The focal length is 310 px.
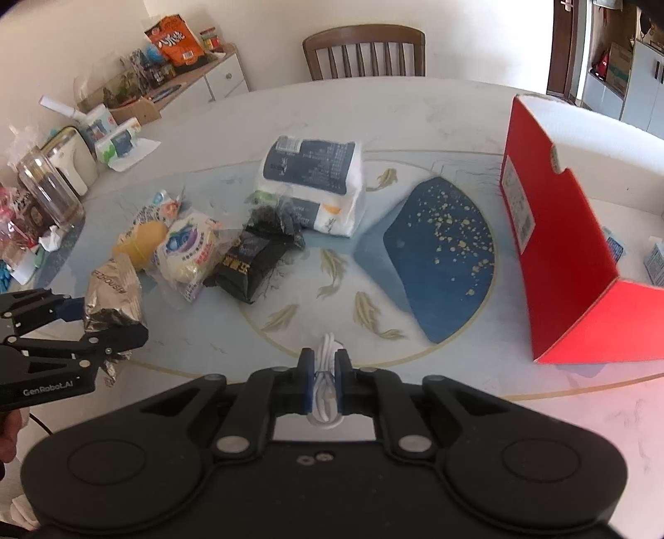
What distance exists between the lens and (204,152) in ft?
1.446

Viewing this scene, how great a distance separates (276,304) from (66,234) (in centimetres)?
48.1

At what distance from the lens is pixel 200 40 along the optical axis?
843 mm

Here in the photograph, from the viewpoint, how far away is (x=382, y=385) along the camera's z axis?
85mm

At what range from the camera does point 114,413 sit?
0.058 meters

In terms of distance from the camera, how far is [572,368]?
169 millimetres

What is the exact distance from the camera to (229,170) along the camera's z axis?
15.25 inches

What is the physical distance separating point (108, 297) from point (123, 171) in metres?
0.473

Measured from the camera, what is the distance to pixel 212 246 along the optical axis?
10.28 inches

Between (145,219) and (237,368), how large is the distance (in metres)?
0.259

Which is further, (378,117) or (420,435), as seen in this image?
(378,117)

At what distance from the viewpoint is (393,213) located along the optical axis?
286mm

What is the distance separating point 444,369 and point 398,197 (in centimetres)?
17.8

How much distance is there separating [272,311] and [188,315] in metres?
0.082

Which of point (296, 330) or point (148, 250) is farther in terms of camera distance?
point (148, 250)

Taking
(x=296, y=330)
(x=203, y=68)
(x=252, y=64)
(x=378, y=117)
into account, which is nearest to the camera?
(x=296, y=330)

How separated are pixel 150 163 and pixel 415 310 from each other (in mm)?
520

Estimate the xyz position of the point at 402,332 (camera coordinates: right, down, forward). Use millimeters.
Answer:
(56, 35, 217)

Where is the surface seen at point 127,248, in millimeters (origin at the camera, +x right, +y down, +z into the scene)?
(-205, -37, 272)

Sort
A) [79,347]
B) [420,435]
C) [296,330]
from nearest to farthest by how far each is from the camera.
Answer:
[420,435]
[79,347]
[296,330]

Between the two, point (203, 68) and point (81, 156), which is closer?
point (81, 156)

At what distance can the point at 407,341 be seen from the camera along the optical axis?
21.3cm

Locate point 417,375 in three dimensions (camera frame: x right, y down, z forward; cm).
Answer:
(6.2, 6.3, 19.7)
